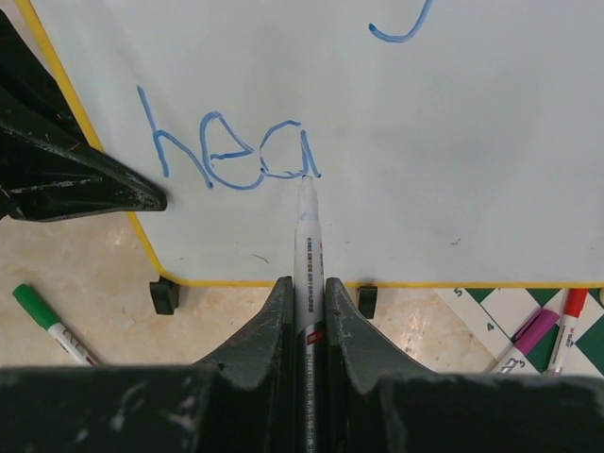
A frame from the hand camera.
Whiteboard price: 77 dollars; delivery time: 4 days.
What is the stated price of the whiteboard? The stated price of the whiteboard is 77 dollars.
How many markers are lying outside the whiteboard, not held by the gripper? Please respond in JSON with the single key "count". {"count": 3}
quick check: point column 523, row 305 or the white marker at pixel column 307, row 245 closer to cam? The white marker at pixel column 307, row 245
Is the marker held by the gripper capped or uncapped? The marker held by the gripper is uncapped.
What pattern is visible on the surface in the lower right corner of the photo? Green and white checks
